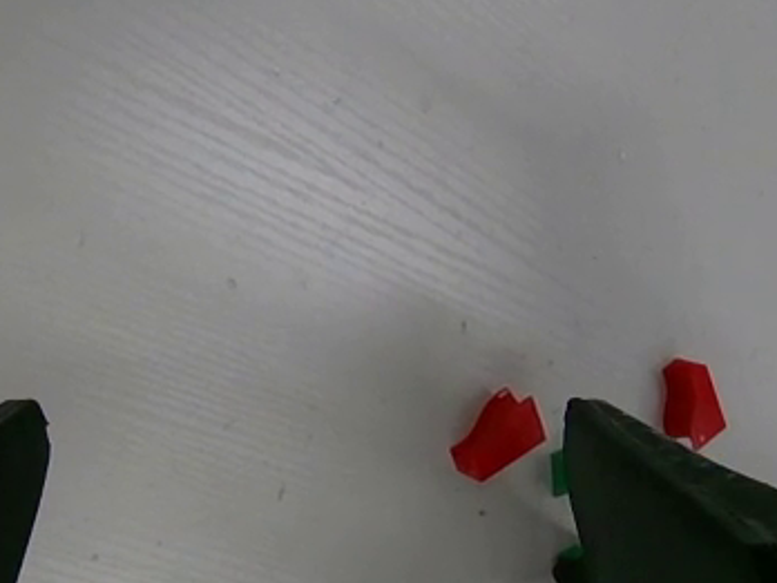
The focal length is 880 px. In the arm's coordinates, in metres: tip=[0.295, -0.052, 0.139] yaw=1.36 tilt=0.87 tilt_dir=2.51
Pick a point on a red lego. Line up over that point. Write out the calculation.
Red lego: pixel (507, 432)
Going straight down, the gripper lands at: (129, 332)
Gap right in the picture ≈ 0.131 m
Gap up in the picture ≈ -0.043 m
Picture right, in the arm's axes = (cos(yaw), sin(yaw)) = (cos(1.36), sin(1.36)) = (0.209, 0.978)
Picture up, in the arm's axes = (-sin(yaw), cos(yaw)) = (-0.978, 0.209)
Move = gap right · picture right + gap up · picture up = 0.131 · (0.209, 0.978) + (-0.043) · (-0.978, 0.209) = (0.069, 0.119) m
New position = tip + move = (0.295, -0.052) + (0.069, 0.119) = (0.364, 0.067) m
Length of the move = √(0.069² + 0.119²) = 0.138 m
Already lined up (within 0.02 m)? 0.138 ≥ 0.02, so no
